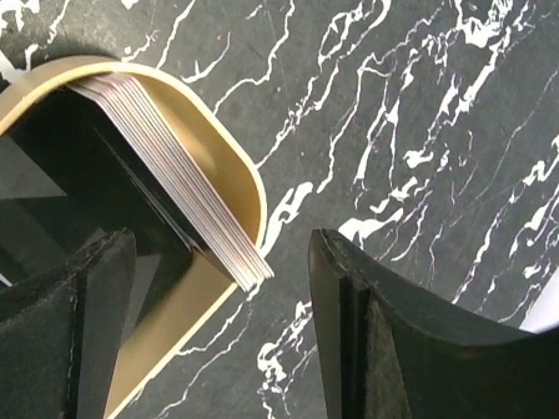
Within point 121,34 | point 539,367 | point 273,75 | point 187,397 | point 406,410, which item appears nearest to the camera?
point 539,367

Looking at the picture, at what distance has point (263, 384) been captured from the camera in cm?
28.5

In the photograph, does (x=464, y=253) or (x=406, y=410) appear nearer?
(x=406, y=410)

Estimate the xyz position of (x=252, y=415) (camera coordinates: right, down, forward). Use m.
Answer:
(-0.016, 0.119, 0.289)

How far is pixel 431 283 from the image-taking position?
13.36 inches

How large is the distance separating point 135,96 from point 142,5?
6.8cm

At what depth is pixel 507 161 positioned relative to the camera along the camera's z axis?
33.7 cm

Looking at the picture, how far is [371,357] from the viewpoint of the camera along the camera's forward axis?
0.088 metres

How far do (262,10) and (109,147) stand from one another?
0.086 meters

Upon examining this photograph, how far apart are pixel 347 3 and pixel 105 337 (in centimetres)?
18.1

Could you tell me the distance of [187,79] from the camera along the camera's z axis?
0.636ft

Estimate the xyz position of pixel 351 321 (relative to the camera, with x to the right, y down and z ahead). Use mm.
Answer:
(14, 22, 101)

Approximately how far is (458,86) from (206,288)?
190mm

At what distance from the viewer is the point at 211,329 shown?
248mm

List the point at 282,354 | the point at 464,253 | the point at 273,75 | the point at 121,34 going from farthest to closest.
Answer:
the point at 464,253 > the point at 282,354 > the point at 273,75 > the point at 121,34

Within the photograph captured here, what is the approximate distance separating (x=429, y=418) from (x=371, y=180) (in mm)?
214

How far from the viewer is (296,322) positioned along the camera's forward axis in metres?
0.281

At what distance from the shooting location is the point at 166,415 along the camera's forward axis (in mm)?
253

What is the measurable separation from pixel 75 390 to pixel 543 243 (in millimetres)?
401

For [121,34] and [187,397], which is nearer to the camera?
[121,34]

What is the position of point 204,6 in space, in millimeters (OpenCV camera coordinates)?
(-30, -80, 187)

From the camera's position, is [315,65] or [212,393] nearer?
[315,65]

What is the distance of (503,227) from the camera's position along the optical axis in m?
0.365
